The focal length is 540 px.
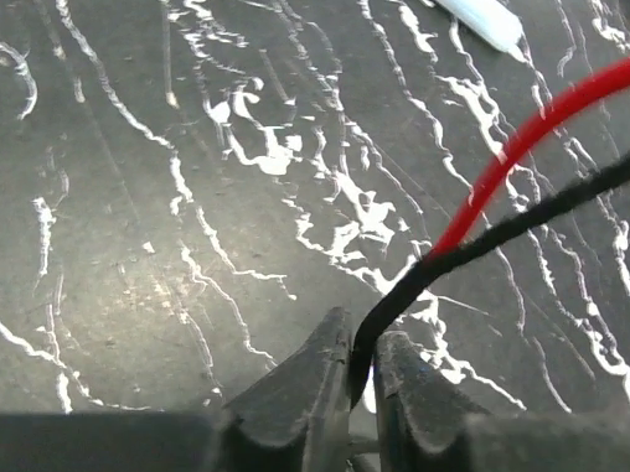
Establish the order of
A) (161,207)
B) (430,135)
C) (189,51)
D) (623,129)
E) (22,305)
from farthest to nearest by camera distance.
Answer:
(623,129)
(430,135)
(189,51)
(161,207)
(22,305)

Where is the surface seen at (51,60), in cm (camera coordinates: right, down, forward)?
(-9.8, -6.6, 21.3)

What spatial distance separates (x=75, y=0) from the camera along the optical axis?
0.223m

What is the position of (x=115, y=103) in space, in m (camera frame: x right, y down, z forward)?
(-0.076, -0.051, 0.218)

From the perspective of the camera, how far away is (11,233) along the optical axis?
0.630 feet

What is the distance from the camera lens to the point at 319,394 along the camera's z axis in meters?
0.088

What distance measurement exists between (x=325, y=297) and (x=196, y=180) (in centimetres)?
7.2

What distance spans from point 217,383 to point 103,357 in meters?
0.041

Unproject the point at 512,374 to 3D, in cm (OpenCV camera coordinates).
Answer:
(9.9, 7.0, 25.7)

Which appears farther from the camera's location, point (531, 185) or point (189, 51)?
point (531, 185)

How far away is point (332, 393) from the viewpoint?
90 millimetres

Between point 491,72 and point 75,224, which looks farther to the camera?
point 491,72

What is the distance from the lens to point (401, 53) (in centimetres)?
28.5

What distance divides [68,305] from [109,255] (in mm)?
22

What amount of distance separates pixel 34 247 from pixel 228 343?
75 millimetres

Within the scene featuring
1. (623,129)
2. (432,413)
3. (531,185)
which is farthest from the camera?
(623,129)

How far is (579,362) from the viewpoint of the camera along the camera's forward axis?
0.277 m

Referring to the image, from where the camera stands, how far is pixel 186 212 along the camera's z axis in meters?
0.217

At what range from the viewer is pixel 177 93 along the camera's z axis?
0.753 ft

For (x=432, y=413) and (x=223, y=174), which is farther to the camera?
(x=223, y=174)

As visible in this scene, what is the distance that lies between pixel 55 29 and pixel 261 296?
0.129 metres

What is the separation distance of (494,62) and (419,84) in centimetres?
6.2

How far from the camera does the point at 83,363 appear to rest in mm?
189
